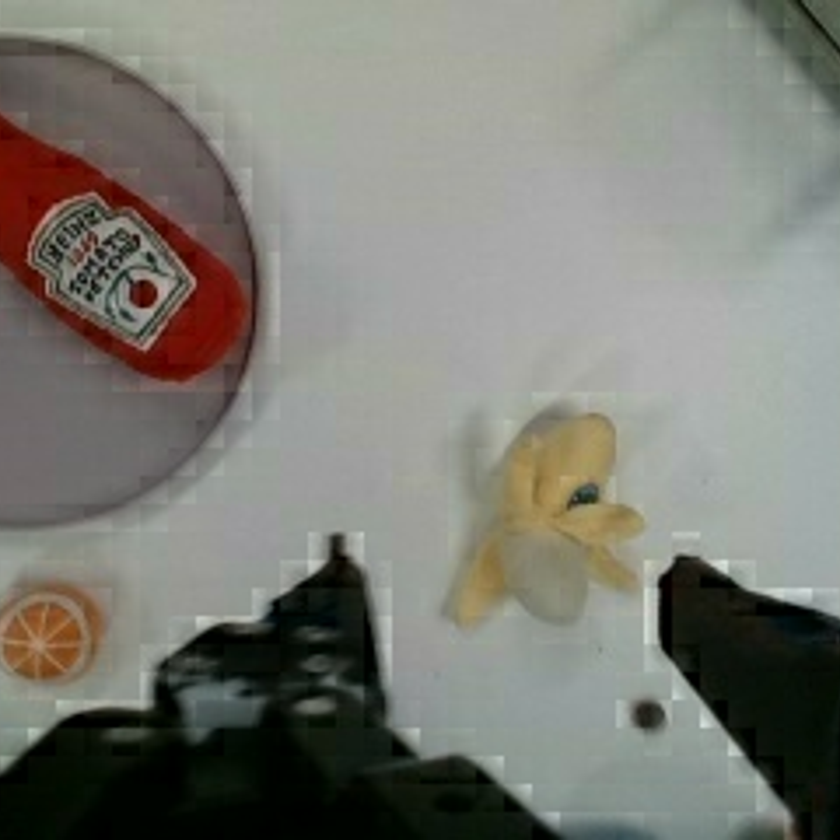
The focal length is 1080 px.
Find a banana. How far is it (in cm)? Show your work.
Location: (547, 516)
Edge pixels: (507, 448), (565, 621)
Size in pixels = sqrt((565 - 507)^2 + (621 - 448)^2) = 182 px
Real size ≈ 9.6 cm
Depth = focal length * real size / size in pixels = 1080 * 9.6 / 182 = 57.0 cm
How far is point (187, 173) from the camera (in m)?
0.562
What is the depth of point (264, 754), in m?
0.105
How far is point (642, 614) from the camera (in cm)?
57.1
